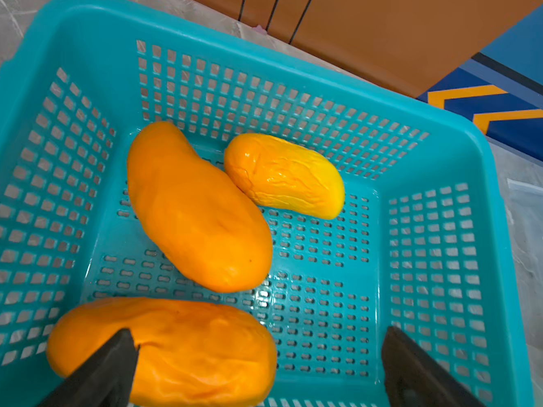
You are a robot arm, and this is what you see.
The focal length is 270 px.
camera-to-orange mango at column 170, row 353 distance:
6.5 in.
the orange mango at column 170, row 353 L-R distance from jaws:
Left: 2.1 in.
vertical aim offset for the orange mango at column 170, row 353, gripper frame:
Down: 2.7 in.
